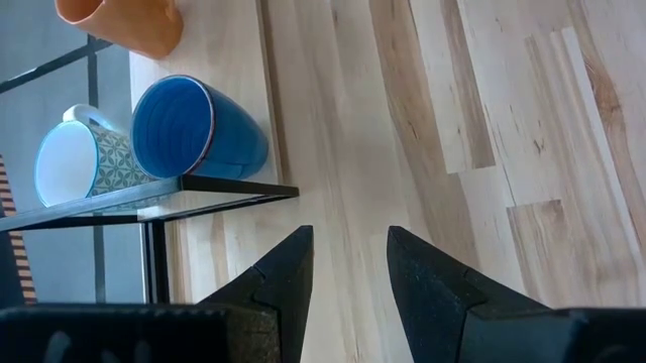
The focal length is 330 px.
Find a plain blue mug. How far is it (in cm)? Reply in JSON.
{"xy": [195, 129], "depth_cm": 31.2}
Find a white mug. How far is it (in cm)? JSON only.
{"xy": [81, 161], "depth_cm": 28.7}
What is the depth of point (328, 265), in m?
0.35
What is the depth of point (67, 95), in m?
1.86
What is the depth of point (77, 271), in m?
1.68
